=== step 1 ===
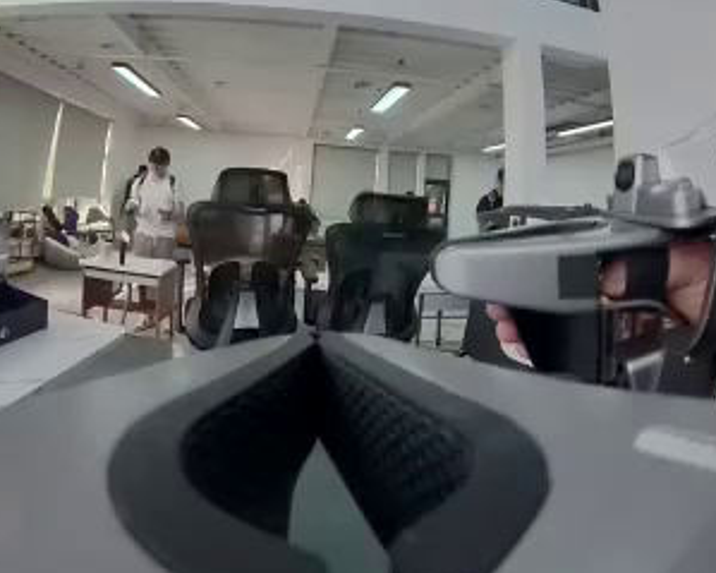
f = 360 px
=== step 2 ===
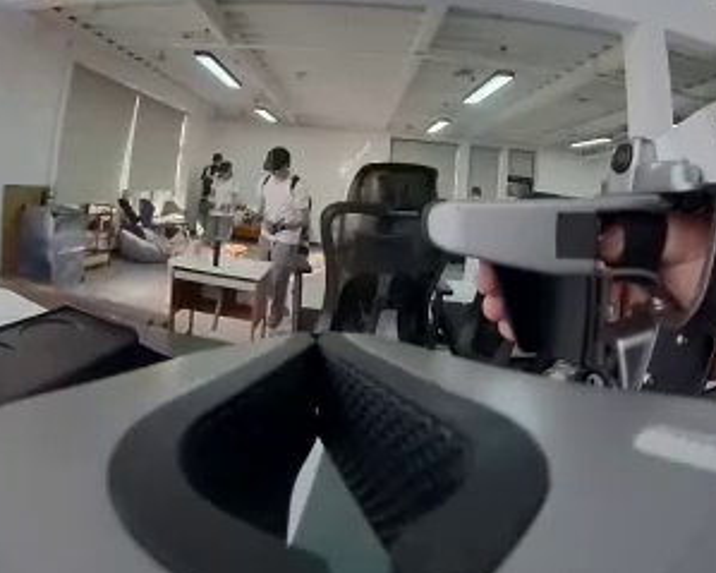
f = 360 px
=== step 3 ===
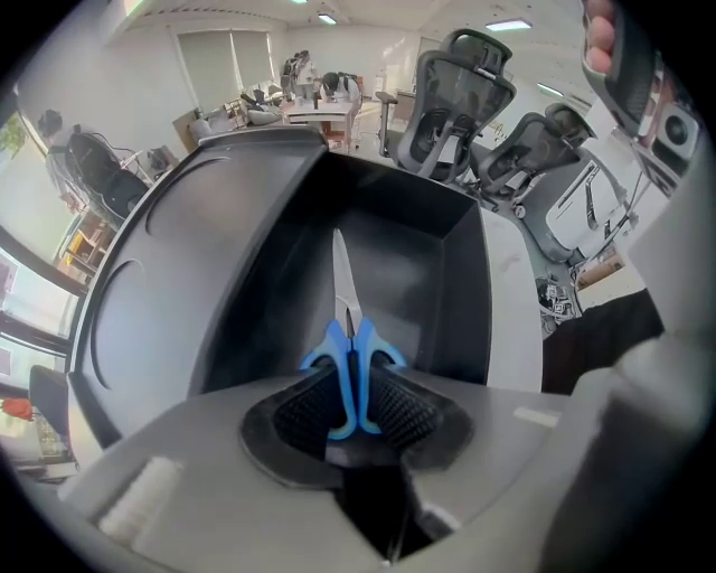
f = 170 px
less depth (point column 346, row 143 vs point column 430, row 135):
Point column 430, row 135
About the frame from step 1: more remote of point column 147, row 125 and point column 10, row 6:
Point column 147, row 125
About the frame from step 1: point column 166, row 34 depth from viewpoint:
2.76 metres
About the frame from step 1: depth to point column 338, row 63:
3.66 metres
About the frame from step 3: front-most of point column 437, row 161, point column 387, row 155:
Point column 437, row 161
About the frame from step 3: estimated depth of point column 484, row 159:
0.80 metres
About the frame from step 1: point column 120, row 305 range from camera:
2.54 metres
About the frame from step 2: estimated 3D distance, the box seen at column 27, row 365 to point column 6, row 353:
0.04 metres
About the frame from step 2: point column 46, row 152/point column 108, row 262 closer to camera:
Point column 46, row 152
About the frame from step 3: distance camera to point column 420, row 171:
0.81 metres
